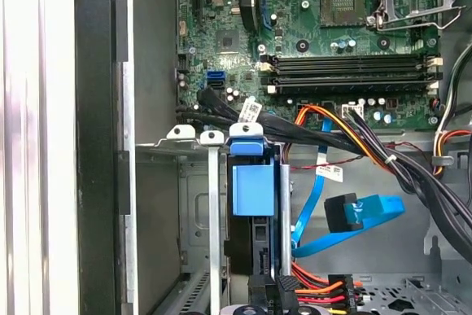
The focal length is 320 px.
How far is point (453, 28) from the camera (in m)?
0.298
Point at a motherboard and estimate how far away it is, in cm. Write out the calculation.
Position in the image: (287, 37)
Edges: (178, 48), (439, 48)
Span in pixels = 439 - 178 = 261 px
Real span ≈ 24.3 cm
Depth = focal length * real span / span in pixels = 320 * 24.3 / 261 = 29.8 cm
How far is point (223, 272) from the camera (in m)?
0.173
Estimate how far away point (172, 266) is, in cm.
28.8
